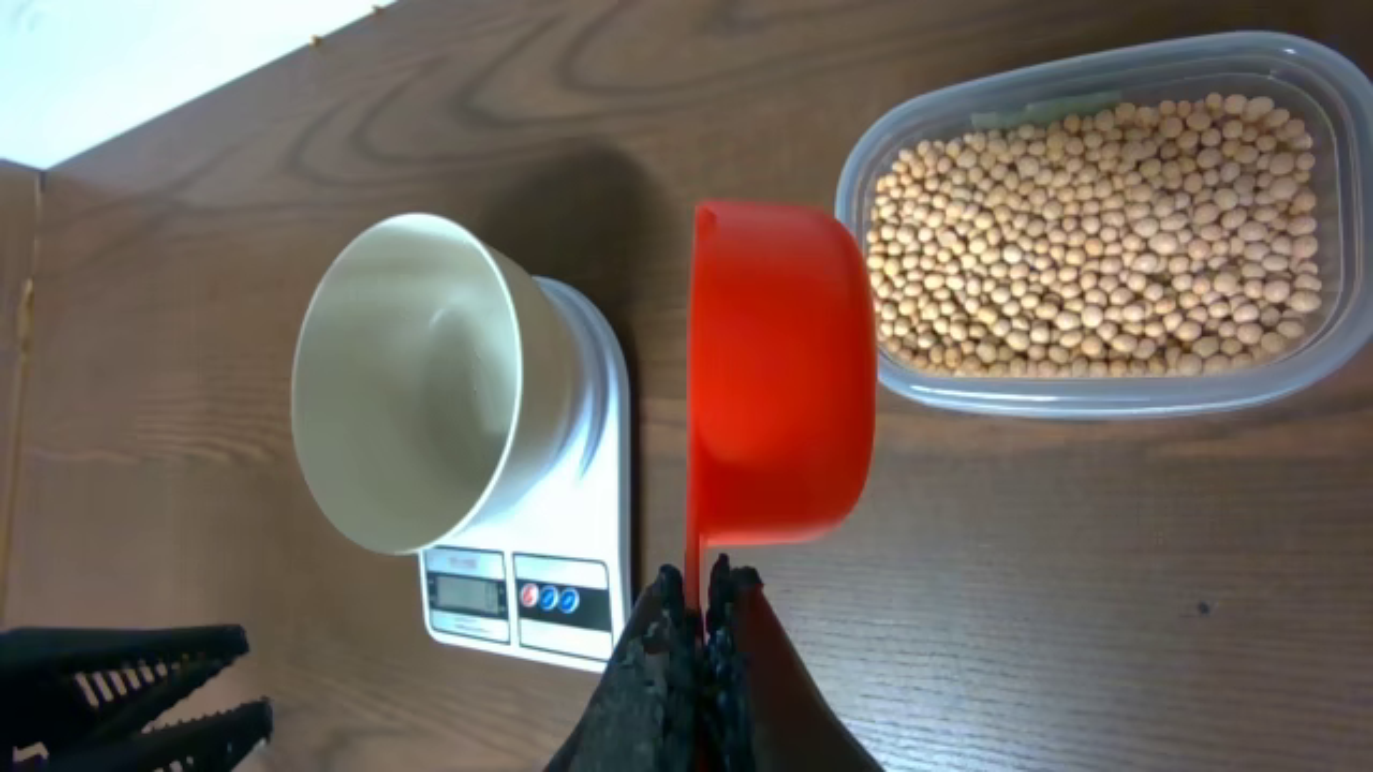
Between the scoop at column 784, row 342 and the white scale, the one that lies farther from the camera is the white scale.
